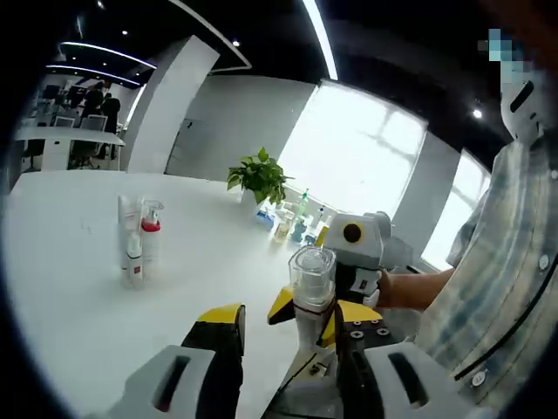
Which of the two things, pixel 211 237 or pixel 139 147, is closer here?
pixel 211 237

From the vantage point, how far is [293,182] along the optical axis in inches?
97.93

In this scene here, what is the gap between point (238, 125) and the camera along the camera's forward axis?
102.28 inches

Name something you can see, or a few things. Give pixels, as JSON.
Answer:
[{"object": "white table", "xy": [79, 289]}]

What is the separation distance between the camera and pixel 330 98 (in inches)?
86.69

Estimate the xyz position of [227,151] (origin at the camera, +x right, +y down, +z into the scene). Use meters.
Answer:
(-0.944, -1.105, 2.682)

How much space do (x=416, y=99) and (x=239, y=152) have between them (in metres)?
2.825

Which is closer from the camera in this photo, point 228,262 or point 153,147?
point 228,262

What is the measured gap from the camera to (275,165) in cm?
107.2

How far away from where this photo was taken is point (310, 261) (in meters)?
0.119

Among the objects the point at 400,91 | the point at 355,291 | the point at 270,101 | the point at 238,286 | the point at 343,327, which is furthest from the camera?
the point at 270,101

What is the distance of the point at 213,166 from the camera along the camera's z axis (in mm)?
2774

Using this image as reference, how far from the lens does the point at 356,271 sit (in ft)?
0.649

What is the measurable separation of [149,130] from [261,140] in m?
1.694

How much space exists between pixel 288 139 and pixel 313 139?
359 millimetres

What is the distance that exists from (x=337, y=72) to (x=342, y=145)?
1.015m

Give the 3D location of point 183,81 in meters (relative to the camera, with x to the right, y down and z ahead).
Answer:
(-1.484, -1.989, 1.745)

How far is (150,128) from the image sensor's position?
178.3 centimetres
